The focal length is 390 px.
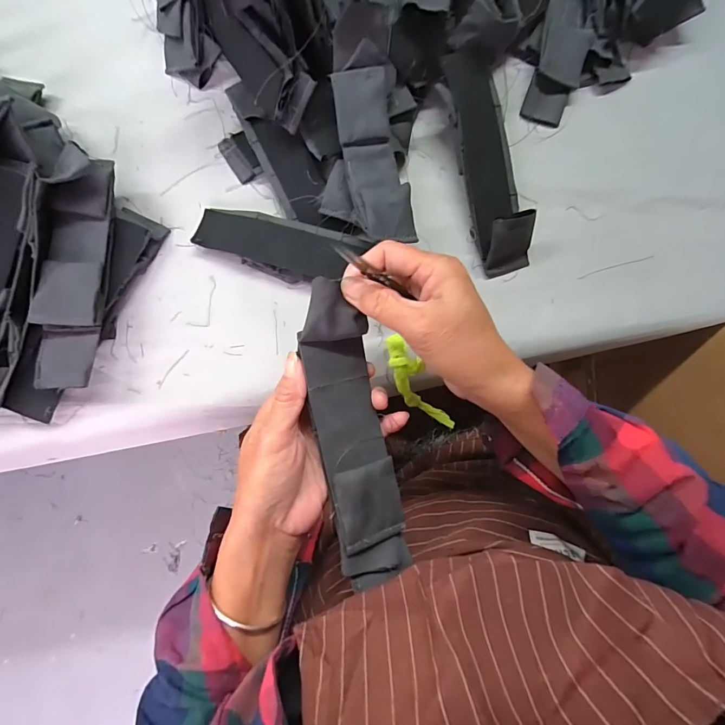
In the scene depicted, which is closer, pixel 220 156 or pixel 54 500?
pixel 220 156

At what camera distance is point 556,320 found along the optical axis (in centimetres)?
35.5

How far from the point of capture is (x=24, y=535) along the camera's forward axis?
1.01 m

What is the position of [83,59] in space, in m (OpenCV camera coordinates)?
(-0.282, -0.306, 0.395)

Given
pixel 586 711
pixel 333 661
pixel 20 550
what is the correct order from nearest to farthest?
pixel 586 711 < pixel 333 661 < pixel 20 550

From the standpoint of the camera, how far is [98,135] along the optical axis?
37.5cm

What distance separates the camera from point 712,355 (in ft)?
1.26

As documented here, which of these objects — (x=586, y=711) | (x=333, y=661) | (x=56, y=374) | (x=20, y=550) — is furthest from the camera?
(x=20, y=550)

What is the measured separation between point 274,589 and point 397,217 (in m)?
0.30

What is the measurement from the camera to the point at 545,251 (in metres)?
0.38

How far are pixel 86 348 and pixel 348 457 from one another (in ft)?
0.76

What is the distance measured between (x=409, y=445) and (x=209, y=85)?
42.8 cm

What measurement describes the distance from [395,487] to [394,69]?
345 millimetres

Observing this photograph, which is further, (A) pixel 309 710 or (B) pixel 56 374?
(B) pixel 56 374

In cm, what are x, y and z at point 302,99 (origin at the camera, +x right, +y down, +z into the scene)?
(-5.2, -22.6, 33.6)

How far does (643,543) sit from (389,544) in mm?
161

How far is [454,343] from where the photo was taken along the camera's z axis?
8.82 inches

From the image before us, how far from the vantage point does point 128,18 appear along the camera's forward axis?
403 mm

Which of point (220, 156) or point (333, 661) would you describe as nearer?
point (333, 661)

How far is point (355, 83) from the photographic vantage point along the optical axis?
1.072ft

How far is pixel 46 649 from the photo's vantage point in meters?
0.99

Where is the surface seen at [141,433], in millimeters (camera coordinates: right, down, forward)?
(-198, 63, 350)

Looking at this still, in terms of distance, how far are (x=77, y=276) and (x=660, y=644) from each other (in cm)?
43.2
